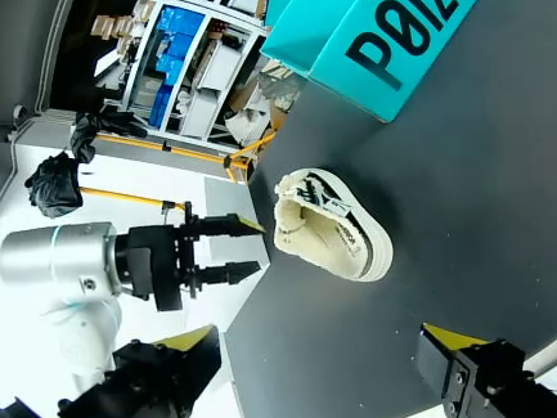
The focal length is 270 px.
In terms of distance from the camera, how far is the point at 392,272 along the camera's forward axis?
318 millimetres

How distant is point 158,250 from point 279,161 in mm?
433

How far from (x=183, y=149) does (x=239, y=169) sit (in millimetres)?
578

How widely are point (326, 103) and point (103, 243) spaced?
1.557 feet

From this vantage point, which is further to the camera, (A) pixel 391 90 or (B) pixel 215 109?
(B) pixel 215 109

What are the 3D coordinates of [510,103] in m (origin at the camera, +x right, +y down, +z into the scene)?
(0.253, -0.131, 0.204)

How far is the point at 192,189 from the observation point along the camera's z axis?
2.278 metres

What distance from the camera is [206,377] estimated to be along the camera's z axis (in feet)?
0.322

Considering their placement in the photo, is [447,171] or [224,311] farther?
[224,311]

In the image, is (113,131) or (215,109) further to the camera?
(215,109)

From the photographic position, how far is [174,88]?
2008mm

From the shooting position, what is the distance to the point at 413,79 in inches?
12.65

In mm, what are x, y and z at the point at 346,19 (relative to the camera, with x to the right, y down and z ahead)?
(69, -226, 254)

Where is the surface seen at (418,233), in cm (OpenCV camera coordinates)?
(16.9, 2.8, 29.5)

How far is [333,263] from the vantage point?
36.0cm

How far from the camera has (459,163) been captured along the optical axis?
10.22 inches

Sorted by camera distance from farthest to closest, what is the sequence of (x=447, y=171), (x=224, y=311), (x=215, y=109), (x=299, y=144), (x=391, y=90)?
(x=215, y=109), (x=224, y=311), (x=299, y=144), (x=391, y=90), (x=447, y=171)

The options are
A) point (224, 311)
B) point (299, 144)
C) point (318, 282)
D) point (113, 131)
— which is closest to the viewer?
point (318, 282)

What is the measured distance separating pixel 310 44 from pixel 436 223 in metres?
0.461

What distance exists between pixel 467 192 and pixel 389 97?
0.176 meters

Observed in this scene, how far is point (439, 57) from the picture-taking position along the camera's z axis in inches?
11.72

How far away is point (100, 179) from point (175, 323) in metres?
1.324

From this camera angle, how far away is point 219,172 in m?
2.499
